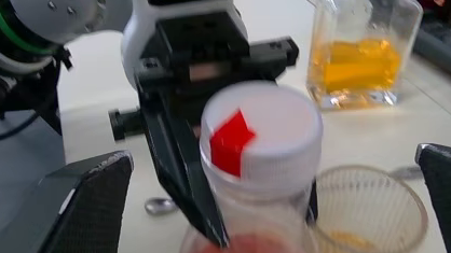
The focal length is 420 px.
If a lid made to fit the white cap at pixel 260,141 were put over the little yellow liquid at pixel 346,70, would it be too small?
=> Yes.
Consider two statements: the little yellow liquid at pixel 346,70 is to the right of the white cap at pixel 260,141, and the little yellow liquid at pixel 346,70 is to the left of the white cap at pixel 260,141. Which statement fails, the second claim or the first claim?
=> The second claim.
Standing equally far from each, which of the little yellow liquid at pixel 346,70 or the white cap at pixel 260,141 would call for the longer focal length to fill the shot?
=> The white cap.
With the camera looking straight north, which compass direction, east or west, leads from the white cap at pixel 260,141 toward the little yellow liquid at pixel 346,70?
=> East.
